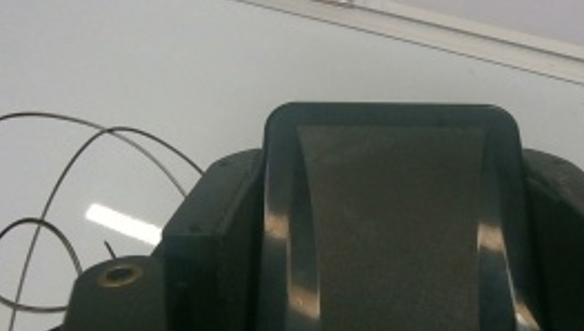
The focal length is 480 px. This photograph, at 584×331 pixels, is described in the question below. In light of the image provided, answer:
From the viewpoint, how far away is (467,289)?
73 mm

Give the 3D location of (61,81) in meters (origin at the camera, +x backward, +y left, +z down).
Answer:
(-0.201, 0.088, -0.032)

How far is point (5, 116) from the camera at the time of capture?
0.194 metres

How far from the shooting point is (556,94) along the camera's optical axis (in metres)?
0.171

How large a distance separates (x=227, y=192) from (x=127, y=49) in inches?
5.57

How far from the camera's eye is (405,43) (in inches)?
7.57

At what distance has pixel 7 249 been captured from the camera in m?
0.163

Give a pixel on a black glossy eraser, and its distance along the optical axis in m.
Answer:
(394, 258), 0.077 m

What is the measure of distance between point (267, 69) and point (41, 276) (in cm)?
10.5

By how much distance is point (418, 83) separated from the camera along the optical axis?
181 mm

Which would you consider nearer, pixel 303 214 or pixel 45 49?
pixel 303 214

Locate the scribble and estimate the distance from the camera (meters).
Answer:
[16,212], 0.171 meters

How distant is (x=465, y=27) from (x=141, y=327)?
0.174 metres

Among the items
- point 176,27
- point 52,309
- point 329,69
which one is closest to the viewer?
point 52,309

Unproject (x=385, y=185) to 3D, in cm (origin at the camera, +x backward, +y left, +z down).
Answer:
(-8.4, -1.7, 0.4)

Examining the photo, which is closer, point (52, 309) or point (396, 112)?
point (396, 112)

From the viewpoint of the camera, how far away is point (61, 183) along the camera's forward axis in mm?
175

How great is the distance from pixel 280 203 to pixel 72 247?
0.103 metres

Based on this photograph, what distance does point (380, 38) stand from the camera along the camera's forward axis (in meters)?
0.195
